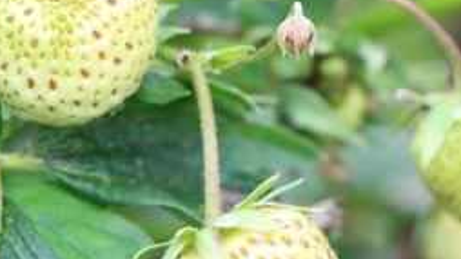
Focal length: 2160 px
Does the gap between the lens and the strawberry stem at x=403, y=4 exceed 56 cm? no
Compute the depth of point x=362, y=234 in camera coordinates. 45.2 cm
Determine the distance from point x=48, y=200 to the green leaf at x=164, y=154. 1.9 cm
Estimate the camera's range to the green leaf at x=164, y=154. 30.2 cm
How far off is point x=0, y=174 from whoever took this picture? 29.3 cm
